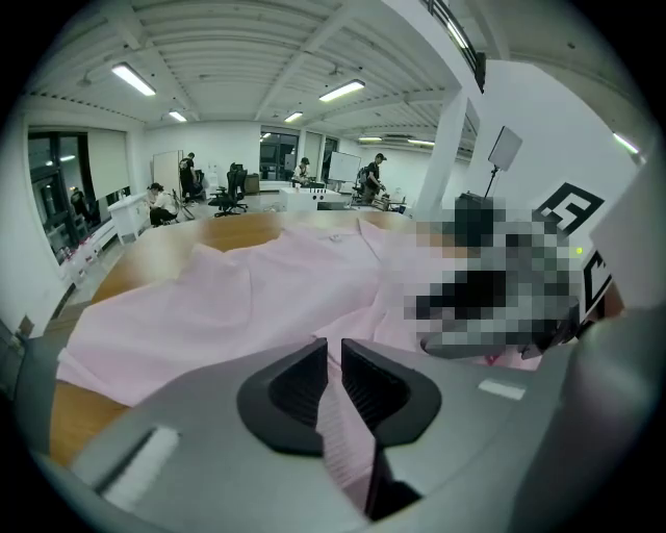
**Can you estimate how far the point at column 425, row 159 is from the point at column 269, row 188? (Unit: cm) Roughly is fine. Spell it out.**
Five hundred seventy-three centimetres

**Can you estimate how far the point at column 259, row 332 is from the point at column 314, row 248? (Unit: cm) Roughly is fine. Spell it out.**
Eighteen centimetres

**How far is the point at column 238, row 199 located from the point at column 267, row 126? (Unit: cm) Roughly is fine. Spell it out.**
Three hundred fifty-seven centimetres

**How far back from the lens is the point at column 259, row 332? (Unit: cm) Roughly is fine. Spell it out.**
Fourteen centimetres

